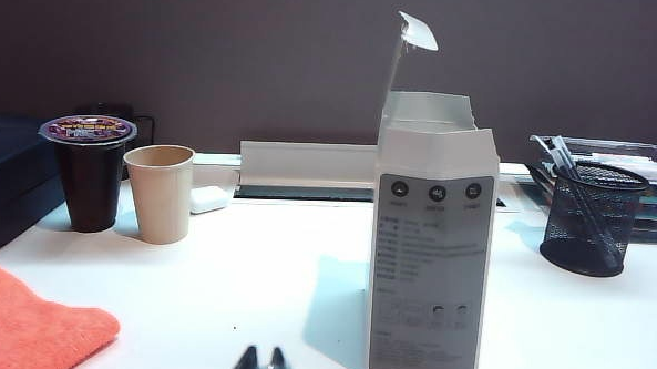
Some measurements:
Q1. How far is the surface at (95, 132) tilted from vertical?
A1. 81 degrees

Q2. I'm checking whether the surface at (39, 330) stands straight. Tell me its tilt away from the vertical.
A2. 79 degrees

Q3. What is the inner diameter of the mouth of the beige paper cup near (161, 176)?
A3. 6cm

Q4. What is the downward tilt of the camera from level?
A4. 21 degrees

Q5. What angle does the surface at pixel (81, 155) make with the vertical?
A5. 19 degrees

